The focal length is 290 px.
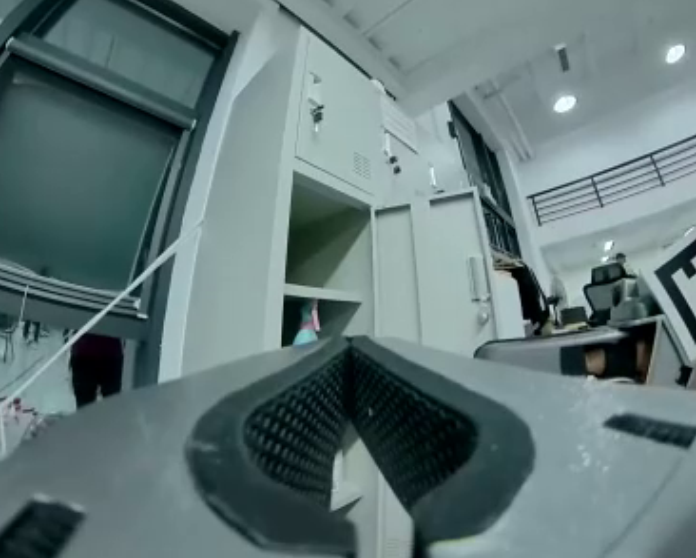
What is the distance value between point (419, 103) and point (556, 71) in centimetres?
356.2

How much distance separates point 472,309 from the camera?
22.64 inches

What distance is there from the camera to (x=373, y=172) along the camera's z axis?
28.46 inches

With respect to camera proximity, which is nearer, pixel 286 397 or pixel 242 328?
pixel 286 397

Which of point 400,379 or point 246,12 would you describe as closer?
point 400,379

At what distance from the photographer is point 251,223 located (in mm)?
542

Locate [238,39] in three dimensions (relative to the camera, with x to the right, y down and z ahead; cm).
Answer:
(-62.8, -130.2, 116.7)

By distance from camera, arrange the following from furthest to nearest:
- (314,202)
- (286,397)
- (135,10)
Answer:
(135,10) → (314,202) → (286,397)

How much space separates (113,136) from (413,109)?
2.058 m

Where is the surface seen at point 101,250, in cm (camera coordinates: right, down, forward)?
(-94.1, -5.3, 90.6)

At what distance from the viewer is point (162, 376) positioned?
868 mm

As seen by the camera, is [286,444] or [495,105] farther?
[495,105]

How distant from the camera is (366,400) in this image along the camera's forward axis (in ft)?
0.357

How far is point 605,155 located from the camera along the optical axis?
4.179 meters

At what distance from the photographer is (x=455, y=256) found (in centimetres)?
60.4

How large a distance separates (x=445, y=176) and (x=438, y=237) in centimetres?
61.9

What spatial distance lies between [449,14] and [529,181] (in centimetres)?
530.1

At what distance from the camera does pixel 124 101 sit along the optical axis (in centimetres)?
83.2

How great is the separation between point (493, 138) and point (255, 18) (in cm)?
555.2

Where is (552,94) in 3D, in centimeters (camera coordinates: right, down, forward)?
(365.7, -295.8, 367.9)

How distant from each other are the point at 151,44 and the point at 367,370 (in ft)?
5.964

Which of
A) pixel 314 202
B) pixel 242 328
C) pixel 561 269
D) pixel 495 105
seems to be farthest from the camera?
pixel 561 269

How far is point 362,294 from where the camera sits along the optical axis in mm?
712
